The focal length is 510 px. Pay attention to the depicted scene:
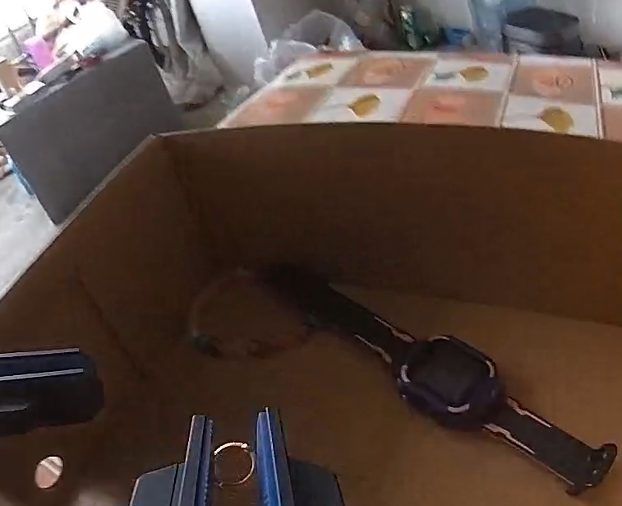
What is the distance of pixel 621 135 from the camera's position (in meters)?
0.396

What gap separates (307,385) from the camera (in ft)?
0.901

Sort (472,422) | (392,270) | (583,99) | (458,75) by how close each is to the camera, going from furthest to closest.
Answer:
1. (458,75)
2. (583,99)
3. (392,270)
4. (472,422)

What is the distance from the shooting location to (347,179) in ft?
0.891

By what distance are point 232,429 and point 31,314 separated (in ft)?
0.409

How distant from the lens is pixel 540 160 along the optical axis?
8.57 inches

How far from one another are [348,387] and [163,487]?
0.187m

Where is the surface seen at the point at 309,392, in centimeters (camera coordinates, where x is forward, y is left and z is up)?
(27.1, 0.0, -7.6)

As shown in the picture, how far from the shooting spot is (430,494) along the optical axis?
0.215 m

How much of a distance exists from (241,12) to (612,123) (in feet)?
5.326

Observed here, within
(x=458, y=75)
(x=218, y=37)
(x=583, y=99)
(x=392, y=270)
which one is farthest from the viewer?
(x=218, y=37)

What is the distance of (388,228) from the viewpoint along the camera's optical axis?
28.0 centimetres

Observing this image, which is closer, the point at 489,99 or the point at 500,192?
the point at 500,192

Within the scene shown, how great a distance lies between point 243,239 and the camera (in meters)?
0.331

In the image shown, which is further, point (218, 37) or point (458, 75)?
point (218, 37)

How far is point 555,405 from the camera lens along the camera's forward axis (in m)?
0.228

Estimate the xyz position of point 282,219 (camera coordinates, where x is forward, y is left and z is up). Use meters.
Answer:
(0.308, 0.017, 0.021)

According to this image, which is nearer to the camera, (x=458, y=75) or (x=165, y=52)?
(x=458, y=75)

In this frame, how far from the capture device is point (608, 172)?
204 millimetres

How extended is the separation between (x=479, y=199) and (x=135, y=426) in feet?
0.761

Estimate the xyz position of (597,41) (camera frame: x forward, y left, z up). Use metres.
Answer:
(1.621, -1.142, 0.838)

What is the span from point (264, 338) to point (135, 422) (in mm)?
94

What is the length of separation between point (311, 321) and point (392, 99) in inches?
12.99
